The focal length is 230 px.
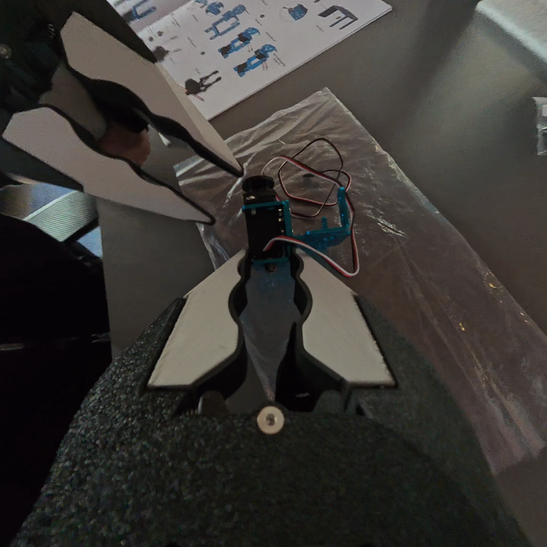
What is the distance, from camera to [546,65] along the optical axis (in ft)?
0.645

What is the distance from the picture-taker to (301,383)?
6.10 inches

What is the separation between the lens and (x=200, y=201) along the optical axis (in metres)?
0.217

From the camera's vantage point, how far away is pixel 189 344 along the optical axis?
0.242ft

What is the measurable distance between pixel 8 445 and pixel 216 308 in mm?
207

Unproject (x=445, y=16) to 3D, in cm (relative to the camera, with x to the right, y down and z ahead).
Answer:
(17.5, -26.1, 23.3)

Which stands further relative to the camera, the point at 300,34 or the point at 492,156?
the point at 300,34

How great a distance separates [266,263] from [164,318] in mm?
67

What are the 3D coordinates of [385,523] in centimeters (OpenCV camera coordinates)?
(1.9, 4.2, 3.8)

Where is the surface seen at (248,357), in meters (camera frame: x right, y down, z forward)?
(-0.018, 0.061, 0.168)

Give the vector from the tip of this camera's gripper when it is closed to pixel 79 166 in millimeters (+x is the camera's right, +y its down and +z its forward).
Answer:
(-95, -38, -39)

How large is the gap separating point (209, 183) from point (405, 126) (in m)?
0.184

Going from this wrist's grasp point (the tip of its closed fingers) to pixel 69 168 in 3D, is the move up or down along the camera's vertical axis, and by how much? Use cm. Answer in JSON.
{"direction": "up", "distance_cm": 3.7}

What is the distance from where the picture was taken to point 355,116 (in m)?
0.216

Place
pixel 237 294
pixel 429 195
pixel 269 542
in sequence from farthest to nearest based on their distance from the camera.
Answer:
1. pixel 429 195
2. pixel 237 294
3. pixel 269 542

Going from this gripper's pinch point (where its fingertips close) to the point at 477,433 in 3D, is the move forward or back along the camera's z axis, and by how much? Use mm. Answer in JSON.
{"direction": "back", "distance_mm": 20}

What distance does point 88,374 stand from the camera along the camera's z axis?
0.755 ft

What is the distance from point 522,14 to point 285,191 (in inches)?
10.78

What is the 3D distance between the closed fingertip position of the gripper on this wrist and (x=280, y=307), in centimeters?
4.7

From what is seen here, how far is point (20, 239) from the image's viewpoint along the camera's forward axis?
237 mm

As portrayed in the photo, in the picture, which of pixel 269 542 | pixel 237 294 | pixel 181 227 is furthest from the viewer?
pixel 181 227

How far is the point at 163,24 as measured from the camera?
0.997ft

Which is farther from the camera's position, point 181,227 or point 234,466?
point 181,227

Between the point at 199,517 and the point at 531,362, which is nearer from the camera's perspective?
the point at 199,517

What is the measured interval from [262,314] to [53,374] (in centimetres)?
19.7

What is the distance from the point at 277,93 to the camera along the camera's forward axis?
24.2 centimetres

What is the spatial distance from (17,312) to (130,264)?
0.341 feet
